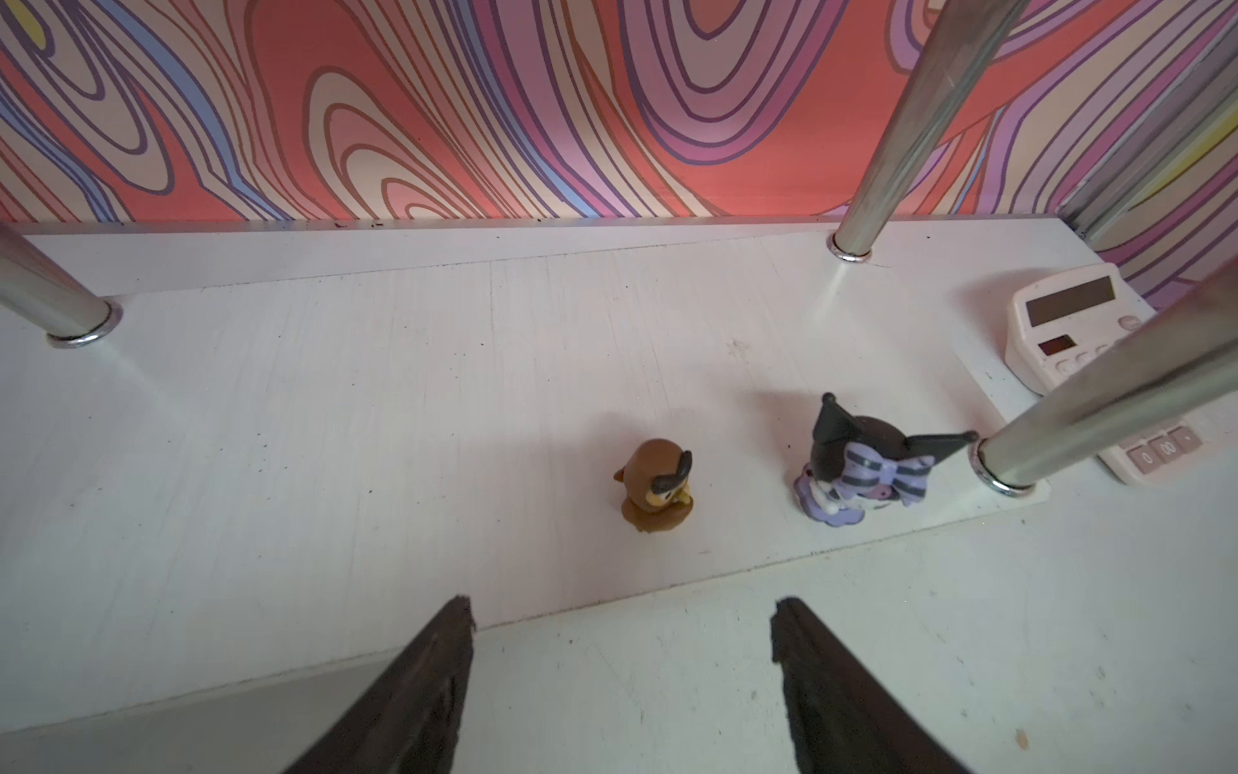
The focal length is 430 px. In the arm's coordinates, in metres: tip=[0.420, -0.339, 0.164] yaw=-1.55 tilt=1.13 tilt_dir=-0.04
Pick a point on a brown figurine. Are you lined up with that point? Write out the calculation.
Brown figurine: pixel (655, 471)
Where the gripper would land if lowered vertically: (588, 687)
Error right in the picture ≈ 0.017 m
Error up in the picture ≈ 0.055 m
Picture right, in the arm's axes = (cos(yaw), sin(yaw)) = (cos(-1.55), sin(-1.55)) = (0.021, -1.000)
Picture up, in the arm's axes = (-sin(yaw), cos(yaw)) = (1.000, 0.021)
Move = error right × picture right + error up × picture up = 0.017 × (0.021, -1.000) + 0.055 × (1.000, 0.021) = (0.055, -0.016) m
Target = tip + move = (0.420, -0.339) + (0.055, -0.016) = (0.475, -0.355) m
Distance to move = √(0.055² + (-0.016)²) = 0.057 m
Lined up (within 0.02 m)? 0.057 ≥ 0.02, so no
